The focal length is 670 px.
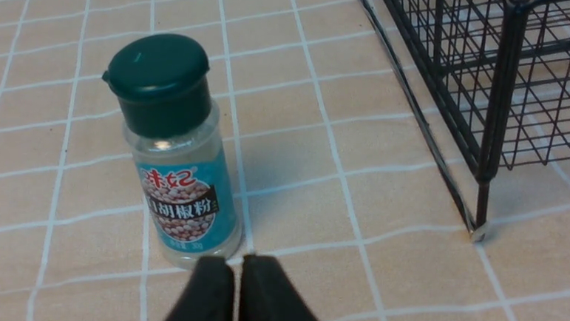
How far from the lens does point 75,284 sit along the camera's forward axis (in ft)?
0.954

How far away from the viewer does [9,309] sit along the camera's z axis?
0.284 meters

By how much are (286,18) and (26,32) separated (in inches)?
7.16

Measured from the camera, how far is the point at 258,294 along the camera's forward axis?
0.100 meters

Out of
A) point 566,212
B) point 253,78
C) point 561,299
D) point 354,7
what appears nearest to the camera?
point 561,299

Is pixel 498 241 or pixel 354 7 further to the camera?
pixel 354 7

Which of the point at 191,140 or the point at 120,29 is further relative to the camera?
the point at 120,29

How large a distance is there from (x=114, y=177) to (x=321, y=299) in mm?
128

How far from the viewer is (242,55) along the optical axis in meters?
0.408

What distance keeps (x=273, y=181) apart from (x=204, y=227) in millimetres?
63

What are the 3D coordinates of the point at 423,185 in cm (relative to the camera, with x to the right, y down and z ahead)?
(6.4, 1.1, 31.9)

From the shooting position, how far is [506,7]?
21.2 cm

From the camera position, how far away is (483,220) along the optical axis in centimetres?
28.1

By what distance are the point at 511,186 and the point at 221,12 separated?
224 mm

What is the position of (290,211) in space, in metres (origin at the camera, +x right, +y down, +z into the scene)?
(0.003, 0.024, 0.313)

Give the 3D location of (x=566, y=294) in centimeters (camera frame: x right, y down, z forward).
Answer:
(10.8, 5.2, 27.2)

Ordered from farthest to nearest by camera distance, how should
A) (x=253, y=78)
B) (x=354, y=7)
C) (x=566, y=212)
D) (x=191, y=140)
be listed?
(x=354, y=7)
(x=253, y=78)
(x=566, y=212)
(x=191, y=140)

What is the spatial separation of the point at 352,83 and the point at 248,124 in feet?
0.212

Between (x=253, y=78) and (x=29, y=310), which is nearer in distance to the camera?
(x=29, y=310)

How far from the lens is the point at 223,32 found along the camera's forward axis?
16.81 inches

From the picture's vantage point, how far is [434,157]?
1.085 feet

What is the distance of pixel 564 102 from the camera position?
35.0 cm

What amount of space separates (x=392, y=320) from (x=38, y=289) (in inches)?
6.02
